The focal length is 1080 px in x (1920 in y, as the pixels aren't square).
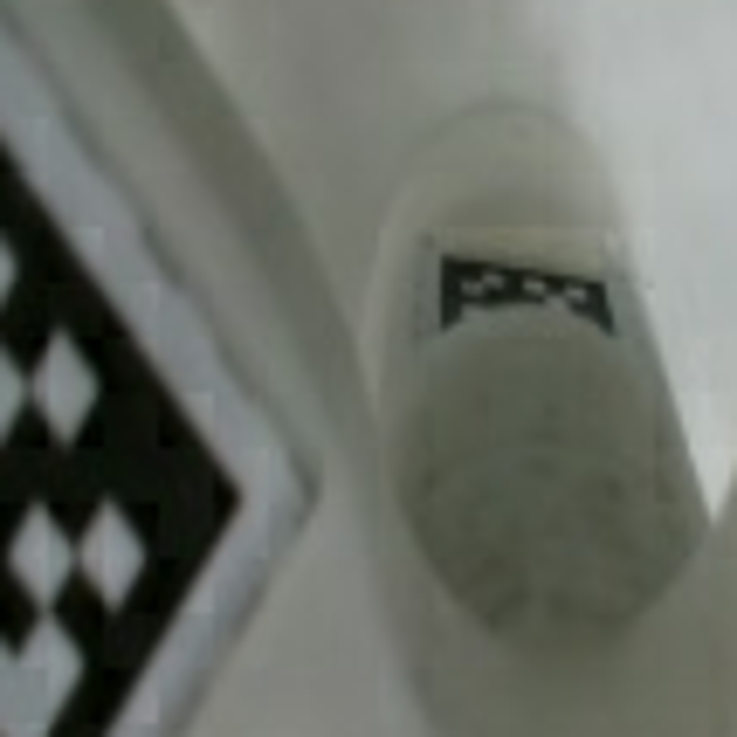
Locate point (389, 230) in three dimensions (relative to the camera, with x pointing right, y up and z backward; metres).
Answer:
(0.003, 0.012, -0.165)

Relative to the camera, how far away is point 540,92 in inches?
6.38

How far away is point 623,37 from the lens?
0.160m

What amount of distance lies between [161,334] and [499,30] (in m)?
0.112

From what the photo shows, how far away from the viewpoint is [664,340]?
16.8 centimetres

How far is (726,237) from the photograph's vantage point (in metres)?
0.164

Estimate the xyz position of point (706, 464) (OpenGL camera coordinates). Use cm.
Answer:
(5.5, -0.9, -17.1)

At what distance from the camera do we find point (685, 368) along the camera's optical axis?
6.64 inches

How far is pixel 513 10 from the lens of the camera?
0.160 m

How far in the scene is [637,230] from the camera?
165 millimetres

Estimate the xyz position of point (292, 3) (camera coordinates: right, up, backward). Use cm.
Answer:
(-1.1, 3.0, -16.3)

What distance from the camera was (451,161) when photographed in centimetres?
16.0

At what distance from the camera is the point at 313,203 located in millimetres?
168
